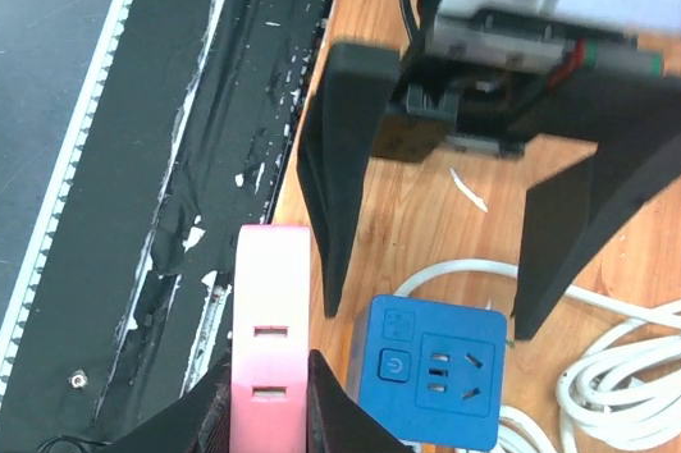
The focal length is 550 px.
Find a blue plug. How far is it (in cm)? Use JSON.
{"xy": [426, 351], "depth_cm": 22.9}
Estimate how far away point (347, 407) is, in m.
0.10
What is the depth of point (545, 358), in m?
0.32
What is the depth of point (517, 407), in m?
0.32
